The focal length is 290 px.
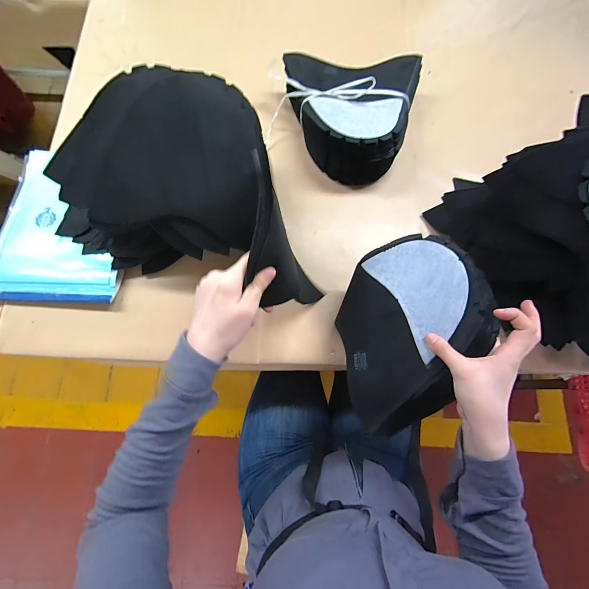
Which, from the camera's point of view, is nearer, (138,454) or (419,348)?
(138,454)

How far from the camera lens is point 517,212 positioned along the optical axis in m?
0.400

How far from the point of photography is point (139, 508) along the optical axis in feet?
1.009

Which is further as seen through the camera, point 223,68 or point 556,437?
point 556,437

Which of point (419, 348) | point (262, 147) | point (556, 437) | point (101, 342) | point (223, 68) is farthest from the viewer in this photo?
point (556, 437)

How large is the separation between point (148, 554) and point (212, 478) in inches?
42.16

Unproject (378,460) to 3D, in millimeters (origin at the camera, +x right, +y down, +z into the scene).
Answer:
(158, 312, 537)

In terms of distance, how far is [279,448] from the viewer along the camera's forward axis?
543 millimetres

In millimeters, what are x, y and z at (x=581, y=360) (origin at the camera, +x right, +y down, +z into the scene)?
(477, 109, 475)

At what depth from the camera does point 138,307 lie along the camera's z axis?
51.0 cm

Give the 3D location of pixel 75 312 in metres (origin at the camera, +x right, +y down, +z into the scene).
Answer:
(-0.377, 0.031, 0.492)

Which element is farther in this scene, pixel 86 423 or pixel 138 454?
pixel 86 423

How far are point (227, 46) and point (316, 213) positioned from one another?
45.5 cm

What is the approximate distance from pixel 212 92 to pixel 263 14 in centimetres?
45.2

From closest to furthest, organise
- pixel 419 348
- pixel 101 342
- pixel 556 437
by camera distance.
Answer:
pixel 419 348 → pixel 101 342 → pixel 556 437

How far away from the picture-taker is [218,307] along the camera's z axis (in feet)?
0.943

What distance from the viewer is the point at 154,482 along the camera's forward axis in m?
0.315

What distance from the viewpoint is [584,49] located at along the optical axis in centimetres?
63.9

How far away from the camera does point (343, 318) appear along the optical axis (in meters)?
0.438

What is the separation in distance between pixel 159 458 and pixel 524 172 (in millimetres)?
569

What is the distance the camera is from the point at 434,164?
574 mm

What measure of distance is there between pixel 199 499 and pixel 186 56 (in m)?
1.441

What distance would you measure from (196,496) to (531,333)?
130.4 cm
